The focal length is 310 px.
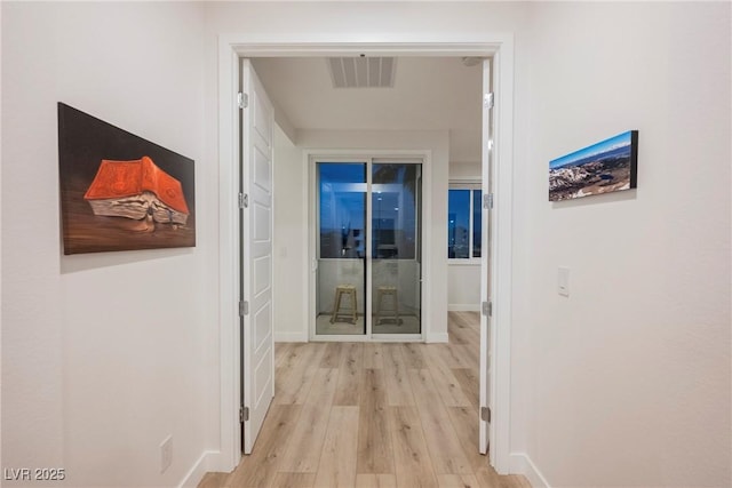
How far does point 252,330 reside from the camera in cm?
196

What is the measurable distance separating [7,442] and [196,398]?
3.19ft

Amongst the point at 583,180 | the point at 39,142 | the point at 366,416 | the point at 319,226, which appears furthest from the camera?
the point at 319,226

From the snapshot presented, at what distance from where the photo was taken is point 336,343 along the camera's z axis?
411 centimetres

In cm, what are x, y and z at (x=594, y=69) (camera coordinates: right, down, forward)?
(94, -72, 129)

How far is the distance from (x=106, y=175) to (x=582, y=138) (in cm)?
184

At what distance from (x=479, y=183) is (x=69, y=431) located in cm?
599

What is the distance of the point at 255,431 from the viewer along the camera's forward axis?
206 cm

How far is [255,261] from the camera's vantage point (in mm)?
2023

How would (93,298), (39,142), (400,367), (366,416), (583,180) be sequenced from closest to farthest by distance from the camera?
(39,142)
(93,298)
(583,180)
(366,416)
(400,367)

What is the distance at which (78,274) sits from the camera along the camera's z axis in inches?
39.2

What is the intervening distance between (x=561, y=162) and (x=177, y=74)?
1883mm

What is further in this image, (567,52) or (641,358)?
(567,52)

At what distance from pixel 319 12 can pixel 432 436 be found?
2.75m

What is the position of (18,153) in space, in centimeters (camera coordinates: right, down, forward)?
(-91, -24, 82)

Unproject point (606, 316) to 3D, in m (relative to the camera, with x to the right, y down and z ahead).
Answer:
(0.93, 0.28, 1.21)

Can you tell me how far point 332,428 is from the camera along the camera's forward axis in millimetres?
2256

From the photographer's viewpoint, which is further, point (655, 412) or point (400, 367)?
point (400, 367)

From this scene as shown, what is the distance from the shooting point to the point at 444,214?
161 inches

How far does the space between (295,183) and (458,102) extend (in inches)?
84.0

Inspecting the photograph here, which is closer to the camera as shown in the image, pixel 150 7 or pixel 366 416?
pixel 150 7

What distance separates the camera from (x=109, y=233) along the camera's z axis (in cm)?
107

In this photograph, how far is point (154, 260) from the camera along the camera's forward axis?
135 cm
